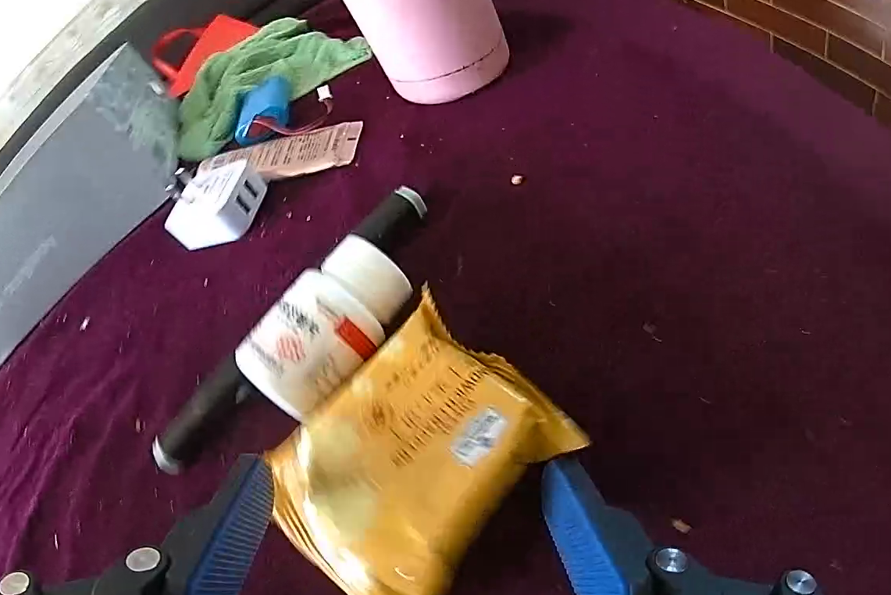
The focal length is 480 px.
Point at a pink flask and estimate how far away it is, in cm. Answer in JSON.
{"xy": [433, 34], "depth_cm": 19.1}
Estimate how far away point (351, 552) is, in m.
0.107
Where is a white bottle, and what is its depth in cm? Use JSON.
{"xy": [325, 327], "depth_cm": 14.3}
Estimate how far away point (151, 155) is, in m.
0.276
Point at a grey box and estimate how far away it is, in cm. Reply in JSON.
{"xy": [95, 172], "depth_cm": 25.5}
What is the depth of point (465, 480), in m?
0.105
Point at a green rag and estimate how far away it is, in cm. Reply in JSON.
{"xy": [286, 48], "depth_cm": 31.3}
